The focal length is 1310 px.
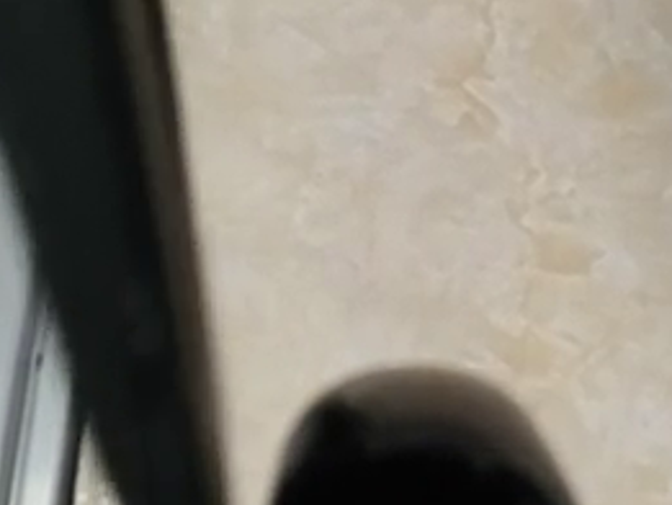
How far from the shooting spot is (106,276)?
0.078 metres

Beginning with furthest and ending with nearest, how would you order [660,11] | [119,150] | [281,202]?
1. [660,11]
2. [281,202]
3. [119,150]

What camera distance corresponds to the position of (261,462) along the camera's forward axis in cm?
36.3

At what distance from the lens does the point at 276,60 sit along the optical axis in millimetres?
455

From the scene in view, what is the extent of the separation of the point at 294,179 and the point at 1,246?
0.317 ft

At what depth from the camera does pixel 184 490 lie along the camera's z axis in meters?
0.080

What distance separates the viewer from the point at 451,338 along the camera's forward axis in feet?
1.247

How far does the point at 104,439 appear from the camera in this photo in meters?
0.079

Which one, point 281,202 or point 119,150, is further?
point 281,202

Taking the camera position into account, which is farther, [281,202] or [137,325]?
[281,202]

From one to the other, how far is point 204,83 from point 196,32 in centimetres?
2.6

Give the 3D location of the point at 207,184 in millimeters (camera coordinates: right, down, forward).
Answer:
(-42, -22, 424)

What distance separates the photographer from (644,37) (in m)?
0.446

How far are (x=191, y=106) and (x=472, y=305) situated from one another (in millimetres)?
126

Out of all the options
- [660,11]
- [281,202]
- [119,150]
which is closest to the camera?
[119,150]

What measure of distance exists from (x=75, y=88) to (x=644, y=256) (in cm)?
33.2

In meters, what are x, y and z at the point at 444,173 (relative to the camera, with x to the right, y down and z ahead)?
(0.034, -0.025, 0.417)

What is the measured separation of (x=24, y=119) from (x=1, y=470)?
30.8cm

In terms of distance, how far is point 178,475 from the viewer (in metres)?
0.080

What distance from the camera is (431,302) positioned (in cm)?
38.8

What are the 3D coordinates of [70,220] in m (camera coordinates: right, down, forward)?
(-0.016, -0.002, 0.078)

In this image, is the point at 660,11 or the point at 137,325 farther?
the point at 660,11
